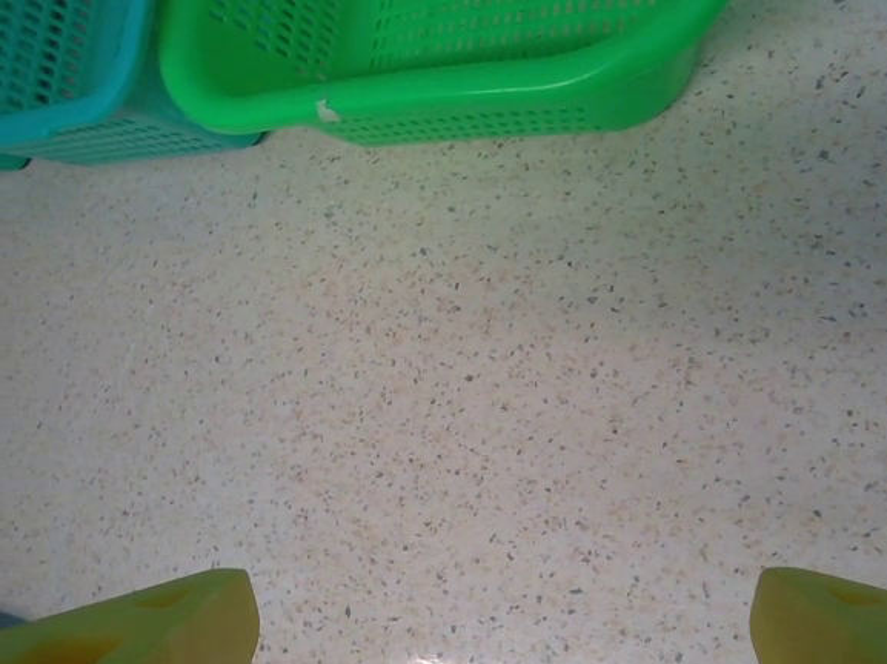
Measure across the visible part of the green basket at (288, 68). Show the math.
Physical size ≈ 23.5 cm
Edge pixels: (162, 72), (692, 72)
Size in the image = 692 − 162 = 530 px
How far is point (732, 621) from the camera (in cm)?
23.5
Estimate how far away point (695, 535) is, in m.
0.245
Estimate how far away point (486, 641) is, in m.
0.276
